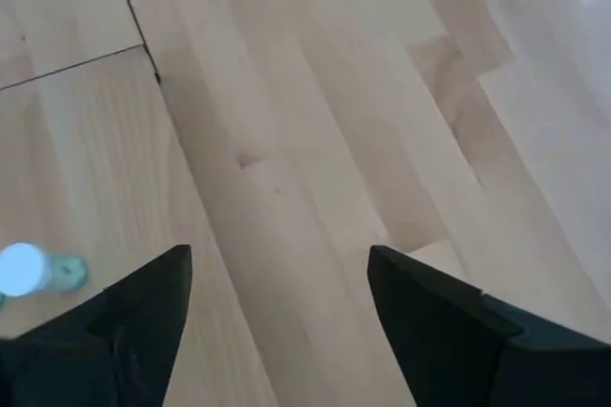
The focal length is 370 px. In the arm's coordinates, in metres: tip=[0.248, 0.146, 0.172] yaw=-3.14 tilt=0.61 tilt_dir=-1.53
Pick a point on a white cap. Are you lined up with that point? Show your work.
White cap: at (22, 263)
Going straight down, the gripper lands at: (272, 285)
Error right in the picture ≈ -0.129 m
Error up in the picture ≈ 0.006 m
Picture right, in the arm's axes = (cos(yaw), sin(yaw)) = (cos(-3.14), sin(-3.14)) = (-1.000, -0.002)
Picture up, in the arm's axes = (-sin(yaw), cos(yaw)) = (0.002, -1.000)
Move = error right · picture right + error up · picture up = -0.129 · (-1.000, -0.002) + 0.006 · (0.002, -1.000) = (0.129, -0.006) m
Target = tip + move = (0.248, 0.146) + (0.129, -0.006) = (0.377, 0.140) m
Distance to move = √(0.129² + (-0.006)²) = 0.129 m
Lined up (within 0.02 m)? 0.129 ≥ 0.02, so no
